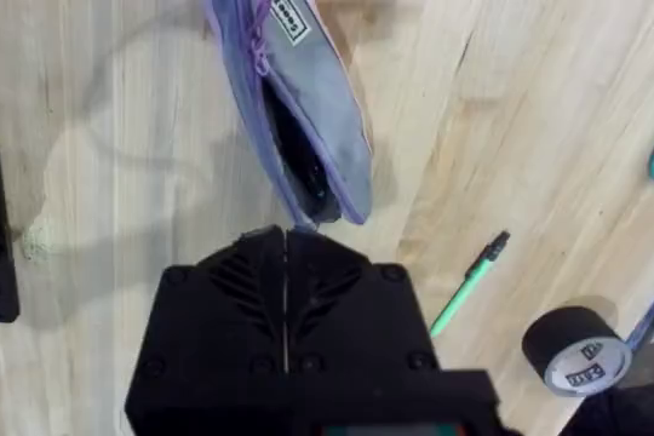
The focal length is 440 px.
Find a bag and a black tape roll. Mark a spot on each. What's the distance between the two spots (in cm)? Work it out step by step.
Bag: at (293, 95), depth ≈ 28.1 cm
Black tape roll: at (575, 351), depth ≈ 47.2 cm
Offset in the image plane ≈ 37.9 cm
Depth offset = 47.2 - 28.1 = 19.1 cm
Distance = sqrt(offset in the image plane^2 + depth offset^2) = sqrt(37.9^2 + 19.1^2) = 42.4 cm
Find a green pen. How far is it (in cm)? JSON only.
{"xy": [482, 267], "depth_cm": 46.0}
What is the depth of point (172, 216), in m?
0.43
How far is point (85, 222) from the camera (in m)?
0.42
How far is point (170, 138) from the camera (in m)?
0.39
